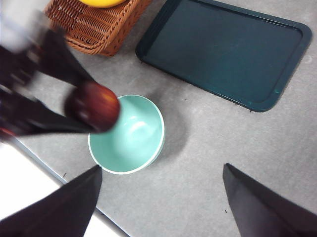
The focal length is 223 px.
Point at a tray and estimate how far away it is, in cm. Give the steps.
Position in the image: (225, 52)
Edge pixels: (157, 14), (293, 74)
Size in the image = sqrt((293 - 157)^2 + (74 - 14)^2) = 149 px
Real size: about 27.1 cm
Depth = focal length * real size / size in the image = 223 * 27.1 / 149 = 40.6 cm
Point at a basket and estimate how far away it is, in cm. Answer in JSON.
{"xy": [94, 27], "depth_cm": 47.6}
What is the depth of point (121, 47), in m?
0.451
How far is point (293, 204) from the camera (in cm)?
8.0
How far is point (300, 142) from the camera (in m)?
0.309
